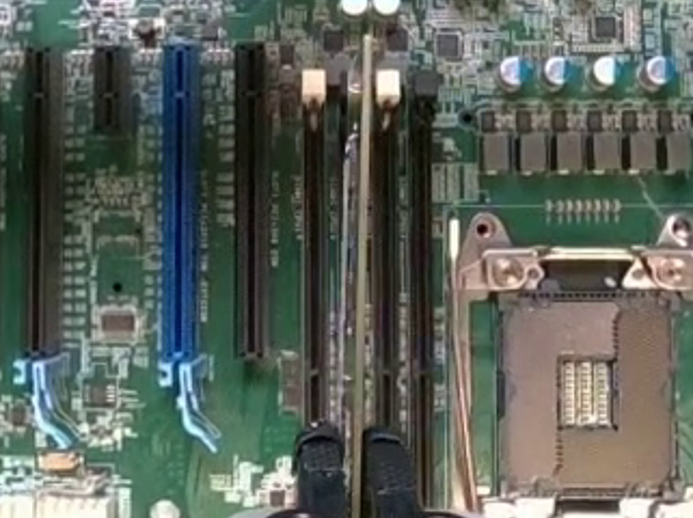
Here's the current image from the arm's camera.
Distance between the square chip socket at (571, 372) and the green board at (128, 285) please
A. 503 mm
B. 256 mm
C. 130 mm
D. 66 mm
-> C. 130 mm
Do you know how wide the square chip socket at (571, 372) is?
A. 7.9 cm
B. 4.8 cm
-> B. 4.8 cm
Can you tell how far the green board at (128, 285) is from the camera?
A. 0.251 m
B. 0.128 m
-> A. 0.251 m
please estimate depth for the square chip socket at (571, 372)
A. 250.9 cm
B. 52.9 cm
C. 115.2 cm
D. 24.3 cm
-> D. 24.3 cm
